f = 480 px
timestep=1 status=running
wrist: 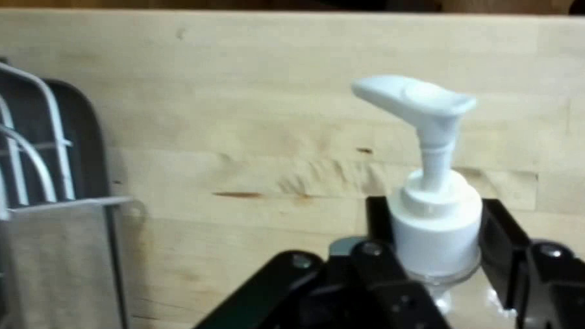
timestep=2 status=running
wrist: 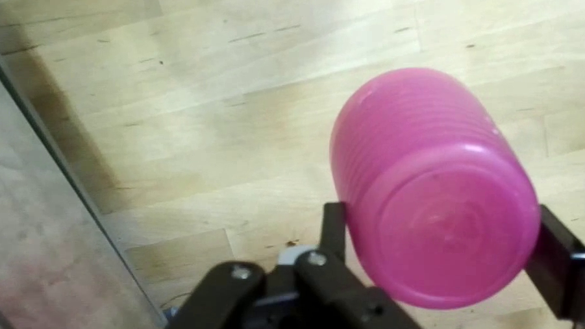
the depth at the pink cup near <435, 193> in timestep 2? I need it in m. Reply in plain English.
It's about 0.134 m away.
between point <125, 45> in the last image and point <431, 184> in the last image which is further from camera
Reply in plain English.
It would be point <125, 45> in the last image.
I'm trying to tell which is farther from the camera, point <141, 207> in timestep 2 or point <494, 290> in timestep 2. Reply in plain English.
That's point <141, 207> in timestep 2.
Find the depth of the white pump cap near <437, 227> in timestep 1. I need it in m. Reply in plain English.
The camera is 0.140 m from the white pump cap near <437, 227> in timestep 1.
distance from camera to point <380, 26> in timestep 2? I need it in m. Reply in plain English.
Depth: 0.239 m.
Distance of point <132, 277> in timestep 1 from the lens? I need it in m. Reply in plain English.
It's about 0.344 m away.
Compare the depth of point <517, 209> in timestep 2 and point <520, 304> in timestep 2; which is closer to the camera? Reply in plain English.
Point <517, 209> in timestep 2.
